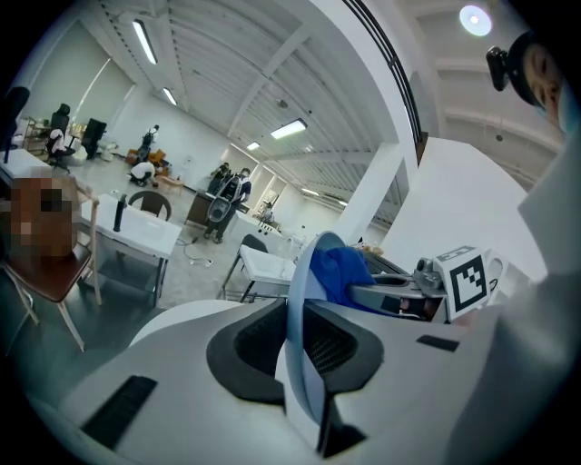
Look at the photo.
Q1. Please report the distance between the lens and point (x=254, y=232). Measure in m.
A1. Somewhere near 3.49 m.

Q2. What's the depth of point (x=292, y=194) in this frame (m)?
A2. The camera is 4.79 m from point (x=292, y=194).

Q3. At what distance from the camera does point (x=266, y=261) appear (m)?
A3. 1.32 m or so.

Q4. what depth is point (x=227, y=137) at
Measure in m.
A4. That's 4.09 m.

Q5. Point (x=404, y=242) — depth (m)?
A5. It's roughly 1.63 m from the lens.

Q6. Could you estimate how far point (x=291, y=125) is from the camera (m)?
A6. About 1.95 m from the camera.

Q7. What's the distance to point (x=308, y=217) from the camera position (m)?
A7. Point (x=308, y=217) sits about 4.88 m away.

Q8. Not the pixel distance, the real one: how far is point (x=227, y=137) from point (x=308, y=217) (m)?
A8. Best guess: 4.14 m.

